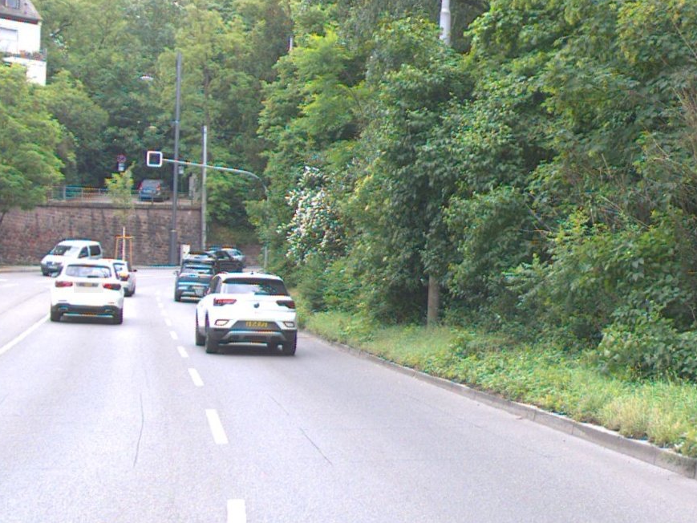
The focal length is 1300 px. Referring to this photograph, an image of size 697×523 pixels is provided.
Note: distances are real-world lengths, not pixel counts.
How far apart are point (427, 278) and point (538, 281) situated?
9.33 metres

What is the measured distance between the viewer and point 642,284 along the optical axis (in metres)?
15.7

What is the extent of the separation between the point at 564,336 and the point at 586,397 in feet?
18.0

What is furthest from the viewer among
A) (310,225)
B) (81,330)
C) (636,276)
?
(310,225)

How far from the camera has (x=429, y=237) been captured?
81.3 feet

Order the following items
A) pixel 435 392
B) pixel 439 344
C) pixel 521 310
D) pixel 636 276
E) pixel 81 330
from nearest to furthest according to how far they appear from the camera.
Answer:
pixel 636 276
pixel 435 392
pixel 521 310
pixel 439 344
pixel 81 330

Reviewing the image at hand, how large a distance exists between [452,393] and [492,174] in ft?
15.9

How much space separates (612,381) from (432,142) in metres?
9.88

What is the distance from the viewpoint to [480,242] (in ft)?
69.2

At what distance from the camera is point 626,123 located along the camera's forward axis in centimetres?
2052

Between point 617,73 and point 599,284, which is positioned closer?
point 599,284

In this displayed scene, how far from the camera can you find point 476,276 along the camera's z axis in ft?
69.8

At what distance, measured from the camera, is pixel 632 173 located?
2005 cm

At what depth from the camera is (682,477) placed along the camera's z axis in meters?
10.3

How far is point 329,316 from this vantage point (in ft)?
119

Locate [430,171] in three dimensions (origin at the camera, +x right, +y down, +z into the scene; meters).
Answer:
(1.56, -1.64, 24.81)

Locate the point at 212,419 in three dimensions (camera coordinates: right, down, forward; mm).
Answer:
(-1517, 1702, 15006)

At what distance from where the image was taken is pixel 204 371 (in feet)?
70.8

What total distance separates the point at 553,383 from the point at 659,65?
6343 millimetres

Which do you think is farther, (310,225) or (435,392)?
(310,225)

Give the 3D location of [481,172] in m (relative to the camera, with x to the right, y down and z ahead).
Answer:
(2.35, -1.50, 22.83)

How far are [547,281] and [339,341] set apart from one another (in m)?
12.8

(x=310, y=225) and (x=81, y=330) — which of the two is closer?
(x=81, y=330)
